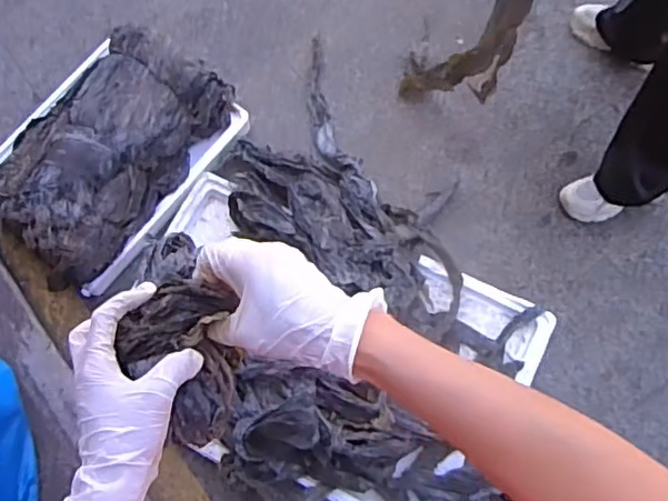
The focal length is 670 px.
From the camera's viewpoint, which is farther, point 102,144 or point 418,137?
point 418,137

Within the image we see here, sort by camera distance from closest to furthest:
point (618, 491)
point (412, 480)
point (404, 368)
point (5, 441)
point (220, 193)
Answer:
point (618, 491)
point (404, 368)
point (5, 441)
point (412, 480)
point (220, 193)

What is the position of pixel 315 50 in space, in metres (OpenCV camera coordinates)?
(-0.060, -0.531, 1.823)

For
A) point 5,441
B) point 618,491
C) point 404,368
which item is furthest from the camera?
point 5,441

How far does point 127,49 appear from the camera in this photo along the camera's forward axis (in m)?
1.602

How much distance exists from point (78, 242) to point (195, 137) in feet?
1.289

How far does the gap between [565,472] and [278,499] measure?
1141 millimetres

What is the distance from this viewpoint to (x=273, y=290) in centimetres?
43.8

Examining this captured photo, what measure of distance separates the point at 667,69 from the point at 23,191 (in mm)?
1402

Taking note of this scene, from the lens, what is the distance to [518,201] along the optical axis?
5.701 feet

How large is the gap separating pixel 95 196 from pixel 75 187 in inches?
2.00

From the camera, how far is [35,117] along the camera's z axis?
1.585 m

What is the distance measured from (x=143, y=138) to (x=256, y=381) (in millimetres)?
617

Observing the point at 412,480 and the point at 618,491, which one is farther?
the point at 412,480

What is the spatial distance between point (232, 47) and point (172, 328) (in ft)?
4.821

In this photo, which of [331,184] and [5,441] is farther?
[331,184]

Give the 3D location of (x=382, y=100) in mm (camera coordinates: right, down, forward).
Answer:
(118, -391, 1813)

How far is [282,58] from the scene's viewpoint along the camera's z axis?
180.1 cm

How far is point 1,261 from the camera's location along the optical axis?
1463 mm

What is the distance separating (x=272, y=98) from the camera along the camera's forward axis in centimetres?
177.2

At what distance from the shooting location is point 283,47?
181.2 centimetres

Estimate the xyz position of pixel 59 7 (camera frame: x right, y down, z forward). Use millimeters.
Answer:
(-763, -672, 1799)

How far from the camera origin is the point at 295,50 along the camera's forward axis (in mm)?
1813
